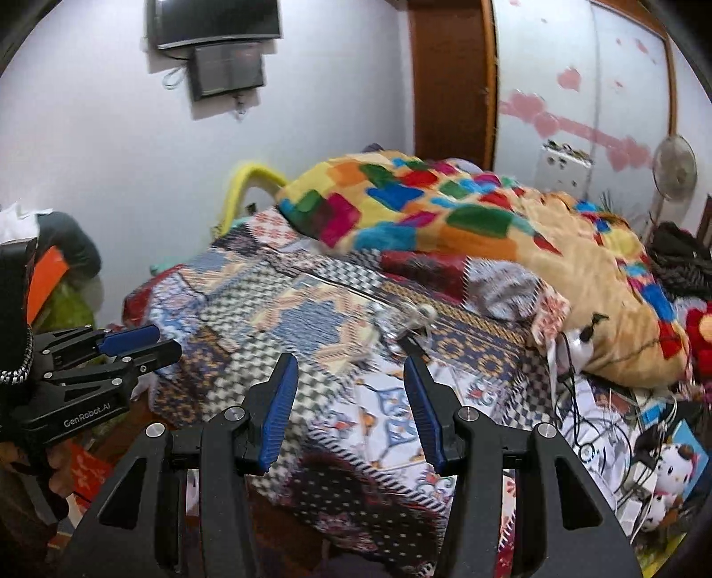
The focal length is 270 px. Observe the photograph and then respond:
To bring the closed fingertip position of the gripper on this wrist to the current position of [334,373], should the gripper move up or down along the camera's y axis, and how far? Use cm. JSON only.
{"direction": "down", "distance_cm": 8.2}

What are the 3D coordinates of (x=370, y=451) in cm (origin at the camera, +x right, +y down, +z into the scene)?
(2.9, 19.7, 30.4)

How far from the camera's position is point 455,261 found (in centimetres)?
54.4

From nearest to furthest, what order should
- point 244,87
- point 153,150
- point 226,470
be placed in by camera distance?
point 226,470 → point 153,150 → point 244,87

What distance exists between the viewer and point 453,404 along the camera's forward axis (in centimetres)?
8.1

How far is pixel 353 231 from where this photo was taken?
737mm

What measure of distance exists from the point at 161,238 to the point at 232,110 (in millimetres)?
742

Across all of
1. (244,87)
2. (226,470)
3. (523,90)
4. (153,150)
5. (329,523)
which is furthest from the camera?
(523,90)

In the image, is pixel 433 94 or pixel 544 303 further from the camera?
pixel 433 94

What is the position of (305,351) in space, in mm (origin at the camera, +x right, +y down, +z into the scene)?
(-67, 93, 434)

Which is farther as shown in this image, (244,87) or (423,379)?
(244,87)

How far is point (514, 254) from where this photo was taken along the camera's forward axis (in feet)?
1.606

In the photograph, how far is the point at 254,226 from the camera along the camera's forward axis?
843 millimetres

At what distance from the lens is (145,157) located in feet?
2.803

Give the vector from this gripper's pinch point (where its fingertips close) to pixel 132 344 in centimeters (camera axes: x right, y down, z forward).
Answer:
(-17.0, 0.3, 3.5)

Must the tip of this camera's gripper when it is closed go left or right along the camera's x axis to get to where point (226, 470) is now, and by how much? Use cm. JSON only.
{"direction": "left", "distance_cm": 3.1}

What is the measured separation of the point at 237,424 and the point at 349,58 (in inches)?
91.28

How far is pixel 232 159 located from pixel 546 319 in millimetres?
1479

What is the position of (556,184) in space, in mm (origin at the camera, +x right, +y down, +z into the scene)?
(1270, -668, 1208)

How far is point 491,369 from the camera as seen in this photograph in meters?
0.368

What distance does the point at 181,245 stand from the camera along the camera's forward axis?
118.4 centimetres

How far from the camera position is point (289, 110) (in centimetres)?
136.5

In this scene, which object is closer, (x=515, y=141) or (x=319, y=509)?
(x=319, y=509)

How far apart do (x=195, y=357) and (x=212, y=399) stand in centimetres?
9.2

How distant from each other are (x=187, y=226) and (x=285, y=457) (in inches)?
48.53

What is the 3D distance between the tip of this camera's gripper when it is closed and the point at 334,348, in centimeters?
31.0

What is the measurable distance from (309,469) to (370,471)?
98mm
